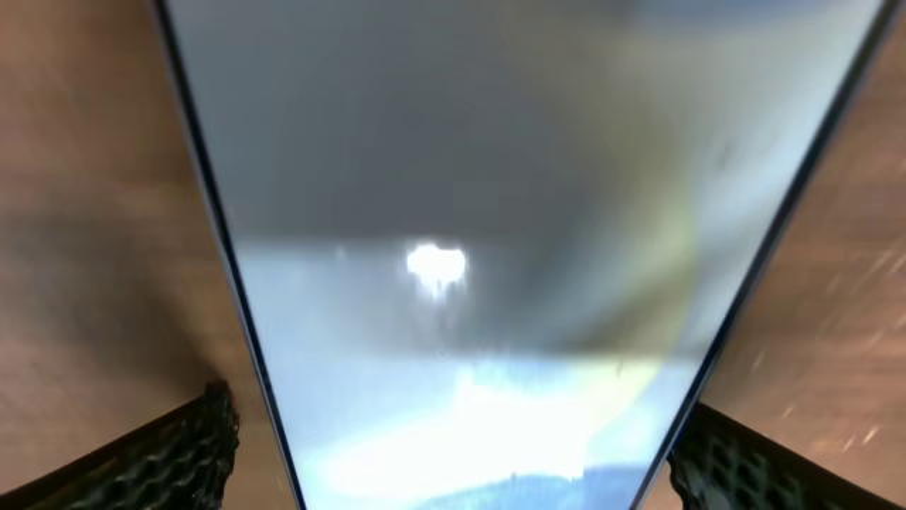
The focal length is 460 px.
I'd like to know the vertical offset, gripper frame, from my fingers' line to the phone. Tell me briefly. Estimate: 5.5cm up.
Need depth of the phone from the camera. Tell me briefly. 6.3cm, roughly.
